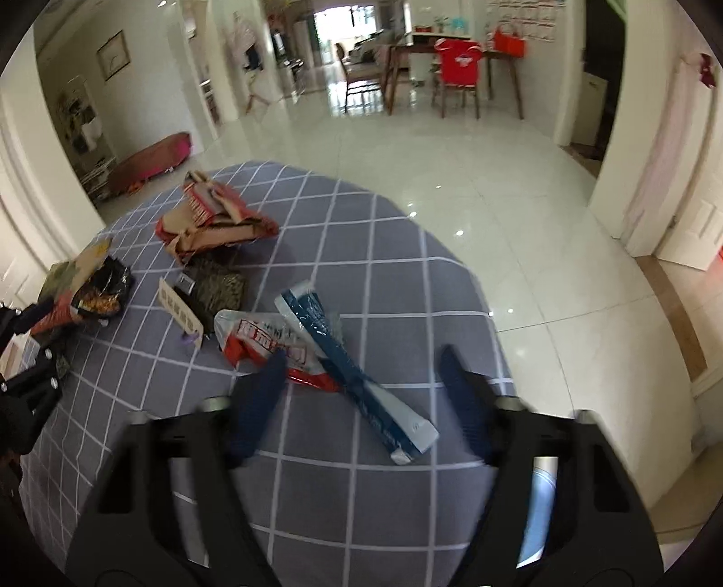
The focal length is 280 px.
<question>What is the distance between the camera and pixel [512, 262], in centimetres?</question>
<answer>About 107.2 centimeters</answer>
<question>How far does pixel [143, 180] lie from the point of view of this shot, in centimetres?</question>
<answer>About 230.1 centimeters</answer>
<question>How far back from the lens is pixel [284, 496], in centimetres?</question>
<answer>About 9.0 centimeters</answer>
<question>I'd like to know which is nearer the camera: pixel [263, 495] or pixel [296, 132].</question>
<answer>Pixel [263, 495]</answer>
<question>For this image, determine the depth of pixel [182, 153]. In centimetres, please.</question>
<answer>About 229.2 centimeters</answer>
<question>Camera distance of pixel [338, 470], in centimetres?</question>
<answer>About 9.8 centimeters</answer>
<question>What's the length of the vector from pixel [296, 132] to pixel [263, 495], in centimetres?</question>
<answer>About 275.2 centimeters</answer>
